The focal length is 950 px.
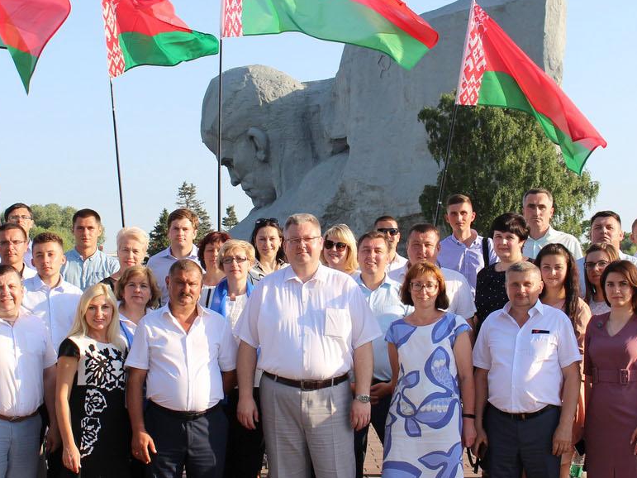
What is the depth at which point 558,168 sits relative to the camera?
32500 mm

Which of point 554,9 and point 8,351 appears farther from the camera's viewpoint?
point 554,9

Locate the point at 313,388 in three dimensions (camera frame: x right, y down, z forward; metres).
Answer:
(-0.03, 0.81, 5.17)

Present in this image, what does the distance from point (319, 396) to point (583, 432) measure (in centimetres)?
157

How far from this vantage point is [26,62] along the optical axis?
28.8 ft

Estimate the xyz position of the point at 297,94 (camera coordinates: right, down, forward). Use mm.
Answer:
(-1046, -7270, 47954)

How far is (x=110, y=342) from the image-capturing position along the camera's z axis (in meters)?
5.36

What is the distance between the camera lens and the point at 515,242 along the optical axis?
20.0 feet

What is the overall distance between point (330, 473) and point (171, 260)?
2213 millimetres

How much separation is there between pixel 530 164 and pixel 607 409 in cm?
2725

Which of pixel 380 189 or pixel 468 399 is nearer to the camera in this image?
pixel 468 399

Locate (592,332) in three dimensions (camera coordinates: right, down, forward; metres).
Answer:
(1.56, 0.53, 5.44)

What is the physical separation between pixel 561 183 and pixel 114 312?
94.1 ft

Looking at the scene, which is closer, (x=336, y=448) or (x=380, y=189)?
(x=336, y=448)

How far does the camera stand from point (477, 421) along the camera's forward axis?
537 cm

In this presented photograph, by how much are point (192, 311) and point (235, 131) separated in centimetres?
4266

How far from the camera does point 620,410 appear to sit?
525 centimetres

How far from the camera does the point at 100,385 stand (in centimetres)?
526

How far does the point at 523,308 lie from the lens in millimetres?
5305

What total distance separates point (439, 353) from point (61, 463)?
2.33 m

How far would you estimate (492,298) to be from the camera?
614 centimetres
